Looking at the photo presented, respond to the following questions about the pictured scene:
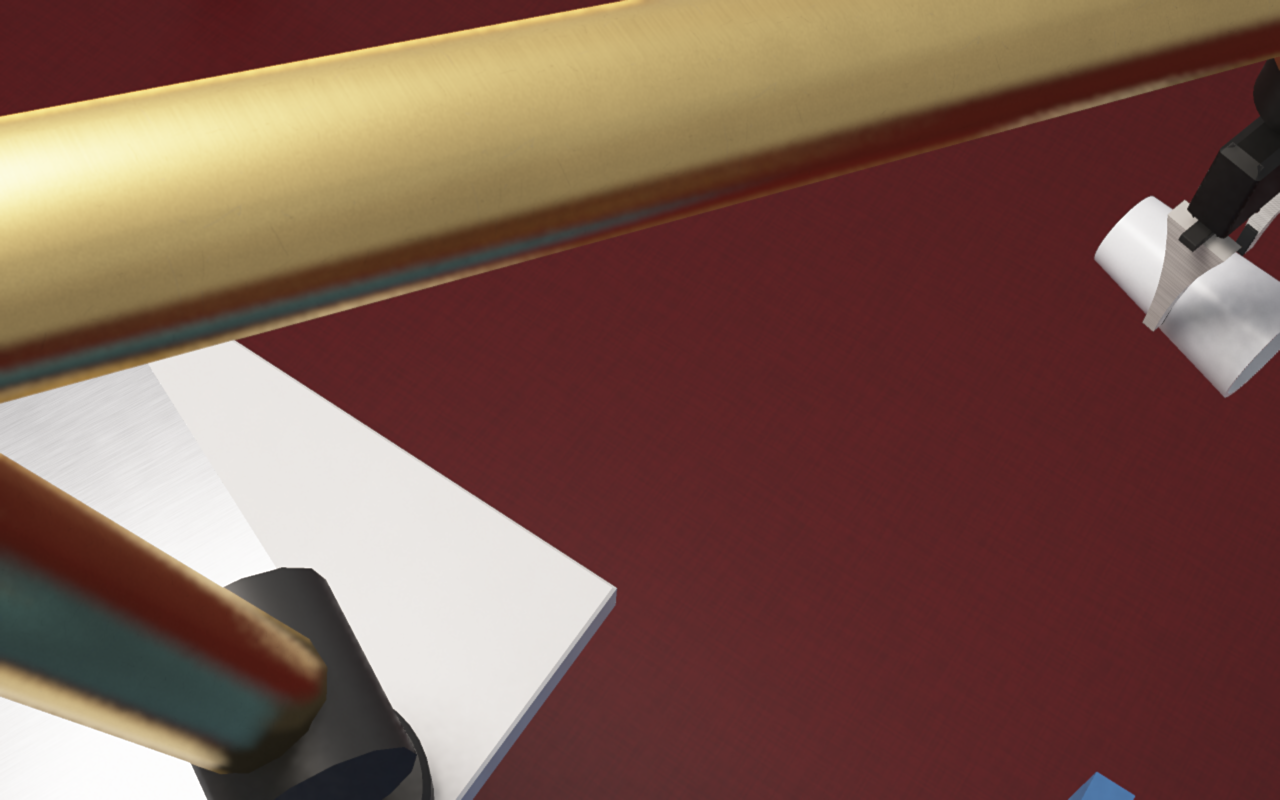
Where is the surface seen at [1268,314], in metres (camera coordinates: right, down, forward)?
(0.335, -0.046, 0.876)

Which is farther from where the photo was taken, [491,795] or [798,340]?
[798,340]

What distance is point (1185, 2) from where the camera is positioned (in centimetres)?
56.0

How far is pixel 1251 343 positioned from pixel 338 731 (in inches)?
20.46

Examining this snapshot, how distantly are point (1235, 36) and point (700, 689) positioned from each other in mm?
1256

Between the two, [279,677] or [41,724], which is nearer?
[279,677]

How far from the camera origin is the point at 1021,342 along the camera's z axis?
1.978 m

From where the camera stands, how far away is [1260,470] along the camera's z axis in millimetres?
1909

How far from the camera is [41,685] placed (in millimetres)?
508

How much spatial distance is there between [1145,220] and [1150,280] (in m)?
0.034

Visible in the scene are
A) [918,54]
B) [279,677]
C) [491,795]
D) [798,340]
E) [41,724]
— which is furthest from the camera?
[798,340]

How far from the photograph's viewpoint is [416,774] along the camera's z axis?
83.6 cm

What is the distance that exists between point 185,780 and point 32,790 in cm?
7.9

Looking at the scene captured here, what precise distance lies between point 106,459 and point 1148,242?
0.604 meters

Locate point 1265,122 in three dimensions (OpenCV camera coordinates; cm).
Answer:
(29.2, -12.9, 76.6)

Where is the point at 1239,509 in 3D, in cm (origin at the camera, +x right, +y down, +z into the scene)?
(68.7, 12.6, 188.3)

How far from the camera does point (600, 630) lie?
1.779 meters

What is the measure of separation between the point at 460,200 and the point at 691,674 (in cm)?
138.6

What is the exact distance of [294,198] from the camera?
0.396m

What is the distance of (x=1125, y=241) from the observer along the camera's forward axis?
0.914 metres

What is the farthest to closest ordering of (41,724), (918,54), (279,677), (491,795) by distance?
1. (491,795)
2. (41,724)
3. (279,677)
4. (918,54)

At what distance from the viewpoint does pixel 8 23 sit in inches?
84.41
